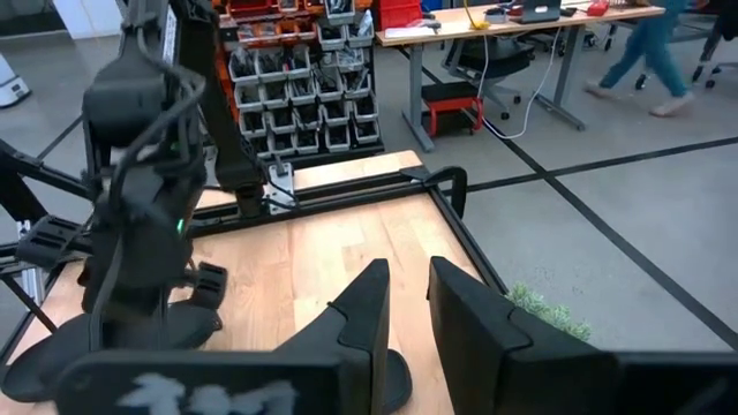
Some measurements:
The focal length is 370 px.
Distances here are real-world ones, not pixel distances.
- the spot at pixel (526, 118) to the spot at pixel (322, 90) straight line: 5.7 ft
- camera range to the spot at pixel (700, 266): 5.6 ft
- range to the spot at pixel (526, 118): 10.0 ft
